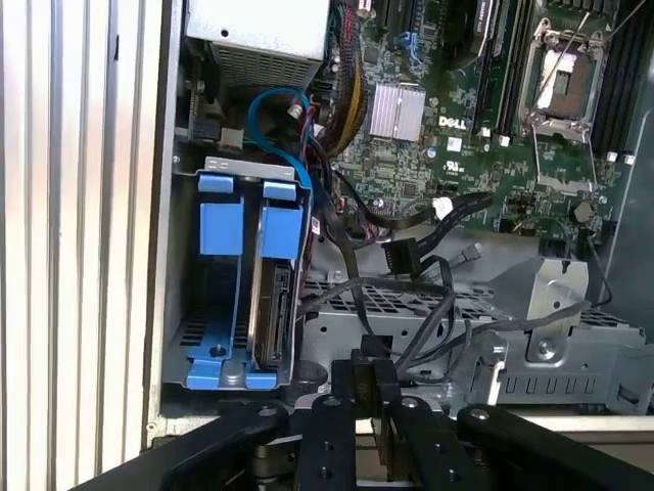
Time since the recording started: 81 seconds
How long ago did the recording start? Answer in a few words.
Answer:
81 seconds ago
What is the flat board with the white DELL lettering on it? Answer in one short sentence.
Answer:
It is a computer motherboard.
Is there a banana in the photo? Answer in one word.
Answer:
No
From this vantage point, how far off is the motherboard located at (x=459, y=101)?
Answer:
Seen from the camera, the motherboard located at (x=459, y=101) lies at a depth of 13.8 in.
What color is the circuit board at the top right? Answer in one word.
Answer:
Green
